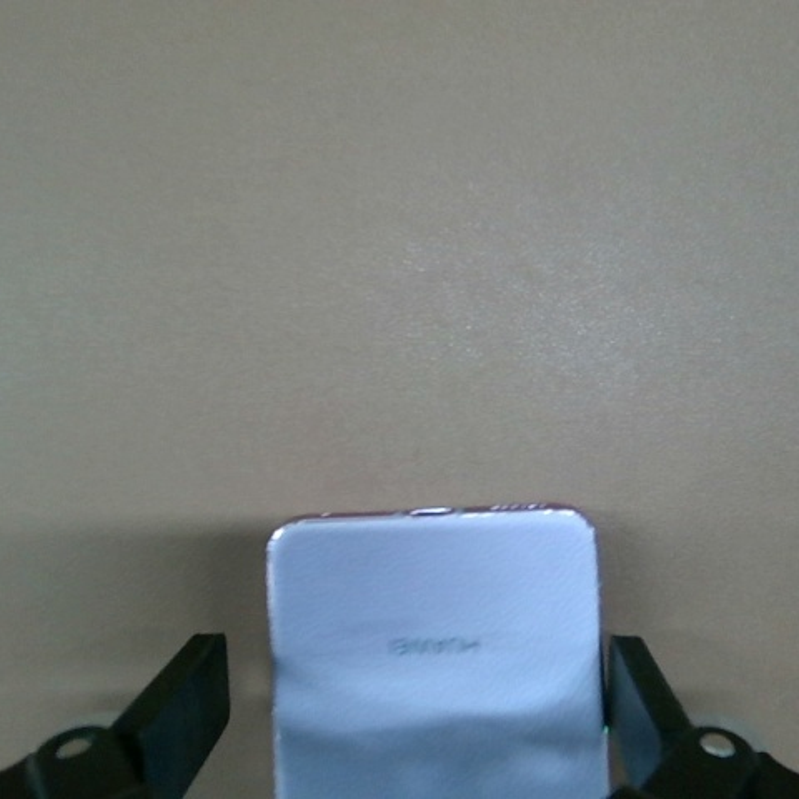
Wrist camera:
What's the distance from my viewpoint to the glossy lilac phone at pixel (x=438, y=651)?
The camera is separated from the glossy lilac phone at pixel (x=438, y=651) by 14.0 cm.
Sideways distance, fingertips to the glossy lilac phone at pixel (x=438, y=651)?
Measured left/right from the fingertips, the glossy lilac phone at pixel (x=438, y=651) sits 0.6 cm right.
